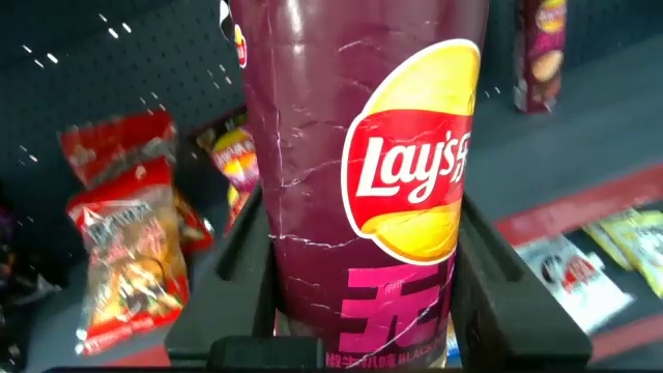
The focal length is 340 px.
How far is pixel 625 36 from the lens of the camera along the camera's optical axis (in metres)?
0.624

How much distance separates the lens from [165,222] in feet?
1.617

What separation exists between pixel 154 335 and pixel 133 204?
0.642 feet

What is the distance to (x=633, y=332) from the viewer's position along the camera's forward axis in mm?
638

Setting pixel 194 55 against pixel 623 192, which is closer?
pixel 623 192

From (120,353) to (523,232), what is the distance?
525mm

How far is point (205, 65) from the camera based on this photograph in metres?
0.545

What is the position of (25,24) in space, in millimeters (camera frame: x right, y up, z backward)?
(-443, 239, -478)

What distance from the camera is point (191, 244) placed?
0.559m

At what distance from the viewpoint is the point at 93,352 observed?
0.450m

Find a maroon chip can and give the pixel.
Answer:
[362, 177]

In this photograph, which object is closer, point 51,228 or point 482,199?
point 482,199

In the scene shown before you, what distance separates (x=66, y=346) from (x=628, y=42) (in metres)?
1.086

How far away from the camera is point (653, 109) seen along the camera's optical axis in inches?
18.39

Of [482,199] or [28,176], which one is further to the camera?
[28,176]

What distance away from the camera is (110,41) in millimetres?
508

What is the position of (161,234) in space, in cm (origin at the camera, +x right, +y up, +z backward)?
(-24.7, -6.4, -48.0)

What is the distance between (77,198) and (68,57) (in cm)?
22.2
